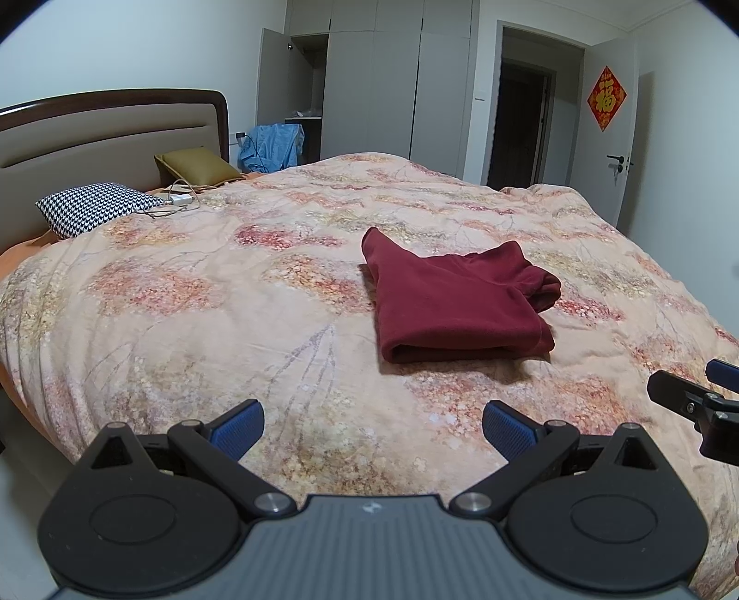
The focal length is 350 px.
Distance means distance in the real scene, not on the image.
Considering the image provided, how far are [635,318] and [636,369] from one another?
18.9 centimetres

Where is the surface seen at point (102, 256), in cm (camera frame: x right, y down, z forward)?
(-53.2, -12.3, 50.7)

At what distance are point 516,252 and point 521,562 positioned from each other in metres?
0.508

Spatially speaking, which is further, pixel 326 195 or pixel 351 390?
pixel 326 195

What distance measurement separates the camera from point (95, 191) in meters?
0.846

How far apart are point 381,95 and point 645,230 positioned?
7.985 feet

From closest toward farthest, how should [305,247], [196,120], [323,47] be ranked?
[305,247]
[196,120]
[323,47]

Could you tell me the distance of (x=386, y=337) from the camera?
33.3 cm

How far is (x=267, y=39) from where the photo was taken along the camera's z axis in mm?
2161

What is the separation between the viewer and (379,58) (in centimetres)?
234.6

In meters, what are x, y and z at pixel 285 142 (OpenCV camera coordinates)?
(-0.714, -1.425, 2.437)

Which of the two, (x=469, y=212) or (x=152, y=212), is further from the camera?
(x=469, y=212)

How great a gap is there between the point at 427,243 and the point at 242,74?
2.549m

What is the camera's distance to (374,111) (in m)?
2.605

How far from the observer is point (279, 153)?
244.7cm

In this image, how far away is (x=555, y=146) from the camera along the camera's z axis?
11.001ft

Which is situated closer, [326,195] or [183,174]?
[326,195]

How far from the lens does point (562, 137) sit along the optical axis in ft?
10.698

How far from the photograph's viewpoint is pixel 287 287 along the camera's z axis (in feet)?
1.492

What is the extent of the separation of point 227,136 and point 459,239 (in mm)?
1941

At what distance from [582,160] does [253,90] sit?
2.846 meters

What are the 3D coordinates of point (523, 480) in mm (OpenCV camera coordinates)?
(34, 36, 66)

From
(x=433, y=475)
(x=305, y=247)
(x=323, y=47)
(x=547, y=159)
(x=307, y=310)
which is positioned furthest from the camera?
(x=547, y=159)
